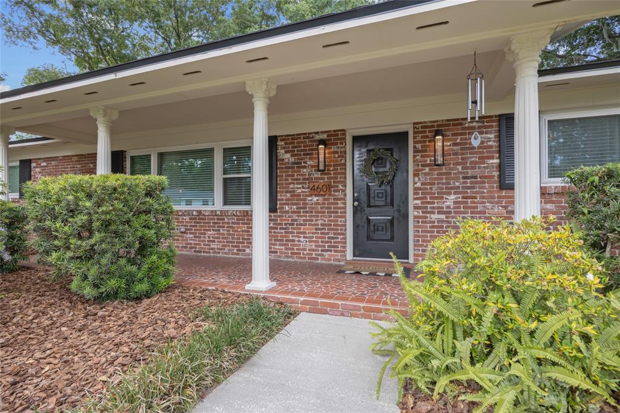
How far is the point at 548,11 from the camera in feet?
7.62

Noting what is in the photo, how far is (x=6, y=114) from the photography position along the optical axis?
4.99m

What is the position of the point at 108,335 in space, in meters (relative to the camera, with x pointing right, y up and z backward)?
(-1.55, -0.99, -2.36)

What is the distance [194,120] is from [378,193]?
3.51 m

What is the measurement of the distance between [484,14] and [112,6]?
12402 millimetres

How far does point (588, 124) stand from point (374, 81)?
2768 millimetres

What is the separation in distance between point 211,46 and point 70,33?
37.4 feet

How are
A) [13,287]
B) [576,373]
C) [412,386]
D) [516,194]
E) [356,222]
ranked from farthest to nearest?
1. [356,222]
2. [13,287]
3. [516,194]
4. [412,386]
5. [576,373]

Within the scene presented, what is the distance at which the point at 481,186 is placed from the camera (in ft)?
13.9

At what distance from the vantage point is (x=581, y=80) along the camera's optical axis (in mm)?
3502

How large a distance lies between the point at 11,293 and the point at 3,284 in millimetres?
514

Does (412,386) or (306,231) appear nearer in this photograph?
(412,386)

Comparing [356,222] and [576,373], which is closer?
[576,373]

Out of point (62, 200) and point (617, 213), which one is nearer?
point (617, 213)

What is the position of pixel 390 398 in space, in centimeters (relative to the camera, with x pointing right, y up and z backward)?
(44, -105, -168)

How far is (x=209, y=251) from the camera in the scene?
576 cm

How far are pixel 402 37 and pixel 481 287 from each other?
86.5 inches

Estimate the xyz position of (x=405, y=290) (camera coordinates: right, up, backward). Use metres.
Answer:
(0.62, -0.54, -1.98)

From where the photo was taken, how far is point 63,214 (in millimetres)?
3033

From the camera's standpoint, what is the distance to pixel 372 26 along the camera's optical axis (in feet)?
8.44

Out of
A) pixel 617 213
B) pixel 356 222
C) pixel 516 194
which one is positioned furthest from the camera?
pixel 356 222

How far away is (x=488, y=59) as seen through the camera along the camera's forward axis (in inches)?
125

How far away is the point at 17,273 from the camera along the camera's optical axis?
4.16 m
